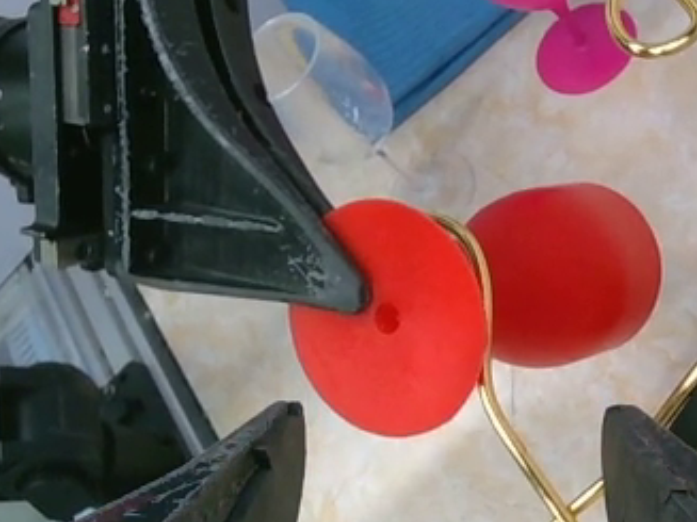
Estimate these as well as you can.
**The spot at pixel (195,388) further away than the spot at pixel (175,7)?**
yes

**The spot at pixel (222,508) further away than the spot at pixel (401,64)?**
no

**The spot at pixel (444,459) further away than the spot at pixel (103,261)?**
yes

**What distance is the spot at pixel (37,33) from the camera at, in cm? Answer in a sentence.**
Seen from the camera, the spot at pixel (37,33) lies at a depth of 26.6 centimetres.

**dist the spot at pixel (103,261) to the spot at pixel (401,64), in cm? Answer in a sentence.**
Taking depth into account, the spot at pixel (103,261) and the spot at pixel (401,64) are 40.3 centimetres apart.

